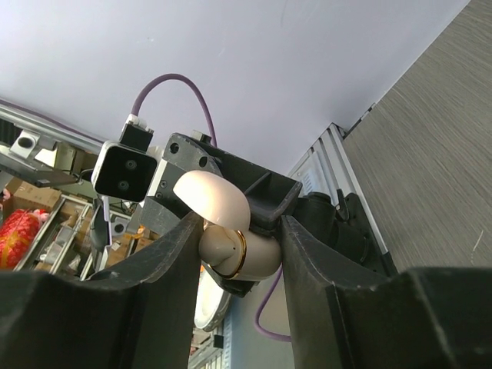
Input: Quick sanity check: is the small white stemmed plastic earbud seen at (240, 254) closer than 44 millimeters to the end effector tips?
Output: Yes.
